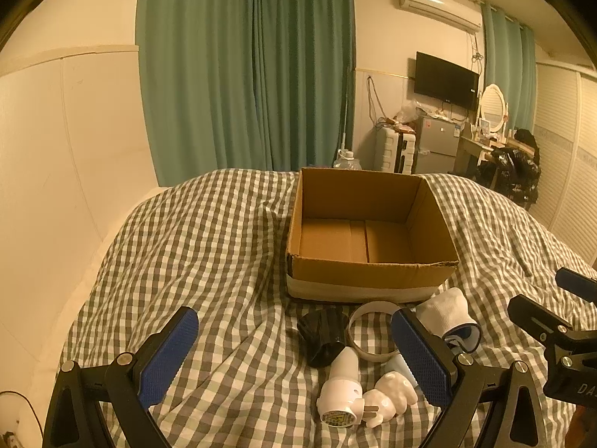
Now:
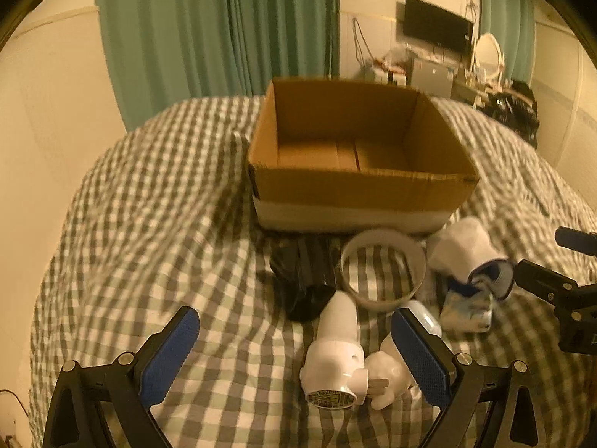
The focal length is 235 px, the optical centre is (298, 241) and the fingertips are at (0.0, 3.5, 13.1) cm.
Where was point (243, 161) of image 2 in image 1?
[275, 238]
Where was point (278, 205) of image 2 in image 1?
[305, 282]
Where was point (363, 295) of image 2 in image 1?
[364, 350]
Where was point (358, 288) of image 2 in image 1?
[361, 344]
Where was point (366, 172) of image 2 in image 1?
[371, 263]
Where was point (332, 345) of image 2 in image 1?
[339, 382]
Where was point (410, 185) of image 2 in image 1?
[403, 271]
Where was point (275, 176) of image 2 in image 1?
[307, 264]
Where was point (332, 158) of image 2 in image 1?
[346, 237]
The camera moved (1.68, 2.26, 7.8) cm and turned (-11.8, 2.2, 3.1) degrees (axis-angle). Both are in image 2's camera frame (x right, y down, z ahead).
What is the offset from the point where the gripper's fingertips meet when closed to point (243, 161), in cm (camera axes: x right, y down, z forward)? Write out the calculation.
Same point in image 1: (275, 238)
Lens distortion: too large to triangulate
Depth by eye ~ 28.1 cm
Right of the camera ~ -7.0 cm
Down from the camera ~ -10.2 cm
From the fingertips = (right, down, depth) - fingertips = (-7.0, -10.2, 28.1) - (0.0, 3.5, 13.1) = (-7.0, -13.7, 15.0) cm
Would closing now pinch that exact spot? no
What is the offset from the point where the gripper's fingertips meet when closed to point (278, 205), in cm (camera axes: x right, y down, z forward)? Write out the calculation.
Same point in image 1: (305, 282)
Lens distortion: small
With the camera's turn undone = (305, 282) rotated by (11.8, -2.2, -3.1) degrees = (297, 233)
Disparity in y = 233 - 205 = 28 px
Pixels from centre = 233 - 241 = -8 px
Depth = (focal length * move down - pixels from centre * move ahead) / disparity = (235 * 2.26 - (-8) * 7.8) / 28 = (531.1 - (-62.4)) / 28 = 593.5 / 28 = 21.2 cm
Right of the camera = (x - centre x) * depth / focal length = (278 - 298) * 21.2 / 235 = -1.8 cm
Down from the camera = (y - centre y) * depth / focal length = (205 - 241) * 21.2 / 235 = -3.2 cm
From the fingertips = (right, down, depth) - fingertips = (-1.8, -3.2, 21.2) - (0.0, 3.5, 13.1) = (-1.8, -6.7, 8.1) cm
Would closing now pinch that exact spot? no
